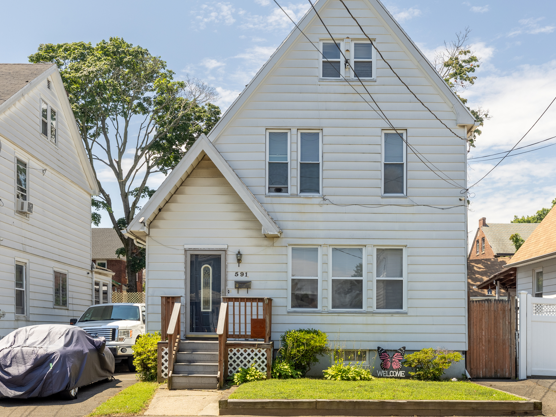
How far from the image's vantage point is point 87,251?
24566 millimetres

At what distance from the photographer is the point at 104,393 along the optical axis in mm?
12253

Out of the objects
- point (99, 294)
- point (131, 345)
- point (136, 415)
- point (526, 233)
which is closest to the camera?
point (136, 415)

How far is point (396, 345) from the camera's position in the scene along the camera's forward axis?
1455cm

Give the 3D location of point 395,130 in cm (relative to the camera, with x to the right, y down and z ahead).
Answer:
(279, -184, 1500)

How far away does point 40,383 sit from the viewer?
11.3 m

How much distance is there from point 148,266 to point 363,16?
7.77 metres

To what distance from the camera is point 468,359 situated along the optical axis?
48.0 ft

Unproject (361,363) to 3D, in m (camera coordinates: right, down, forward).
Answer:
(1.88, 3.46, 14.25)

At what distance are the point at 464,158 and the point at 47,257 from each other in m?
12.9

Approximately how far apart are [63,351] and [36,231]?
27.1 feet

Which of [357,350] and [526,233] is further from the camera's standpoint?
[526,233]

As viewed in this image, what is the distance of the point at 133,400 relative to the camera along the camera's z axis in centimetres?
1104

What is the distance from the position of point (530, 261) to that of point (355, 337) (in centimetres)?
873

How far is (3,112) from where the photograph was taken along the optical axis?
1660cm

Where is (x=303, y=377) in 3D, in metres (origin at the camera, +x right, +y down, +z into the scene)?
(0.57, 3.70, 14.01)

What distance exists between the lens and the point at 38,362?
1143 cm

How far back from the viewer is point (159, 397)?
11668mm

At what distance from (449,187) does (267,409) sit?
712 centimetres

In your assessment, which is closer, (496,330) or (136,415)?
(136,415)

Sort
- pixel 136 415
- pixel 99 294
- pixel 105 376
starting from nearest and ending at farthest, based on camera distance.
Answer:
pixel 136 415 → pixel 105 376 → pixel 99 294

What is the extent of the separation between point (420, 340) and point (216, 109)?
74.6 feet
